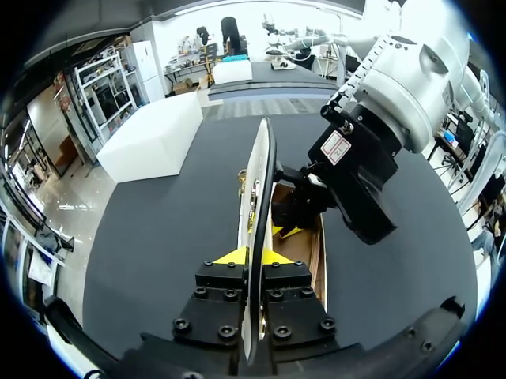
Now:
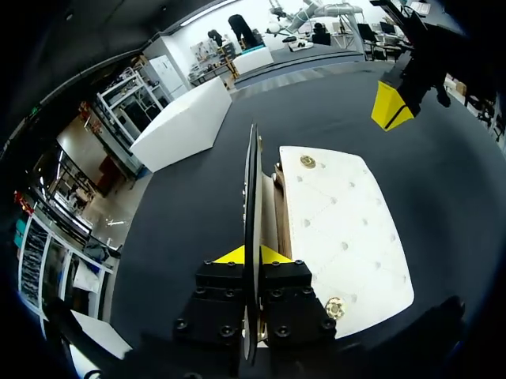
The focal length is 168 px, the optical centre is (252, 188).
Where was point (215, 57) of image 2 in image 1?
[196, 54]
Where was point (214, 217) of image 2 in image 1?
[181, 254]
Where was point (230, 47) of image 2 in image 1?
[213, 48]
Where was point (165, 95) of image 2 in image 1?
[138, 83]
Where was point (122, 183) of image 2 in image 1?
[78, 168]
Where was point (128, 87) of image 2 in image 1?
[105, 67]
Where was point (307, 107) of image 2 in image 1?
[275, 151]
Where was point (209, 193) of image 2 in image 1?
[175, 228]
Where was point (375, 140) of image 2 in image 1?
hidden
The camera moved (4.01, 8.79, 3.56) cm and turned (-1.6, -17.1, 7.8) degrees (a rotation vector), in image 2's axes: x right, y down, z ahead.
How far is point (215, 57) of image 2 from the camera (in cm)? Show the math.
Match in image 1: (196, 54)
Lens distortion: too large to triangulate
Estimated depth ≈ 408.6 cm
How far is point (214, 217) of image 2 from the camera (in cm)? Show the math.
Match in image 1: (181, 254)
Lens distortion: too large to triangulate
Estimated depth ≈ 31.1 cm
